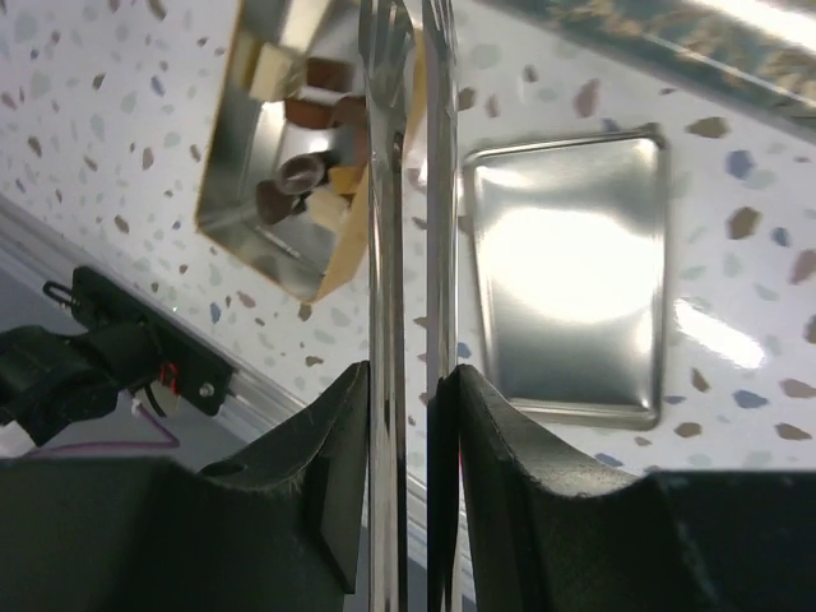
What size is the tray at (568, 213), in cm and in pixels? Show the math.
Real size ≈ 19.3 cm
Opposite edges: (563, 140), (576, 422)
Size in pixels = √((576 − 563)² + (422 − 140)²) = 282 px
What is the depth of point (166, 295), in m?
0.480
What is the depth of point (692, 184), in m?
0.279
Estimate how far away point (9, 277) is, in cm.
56.3
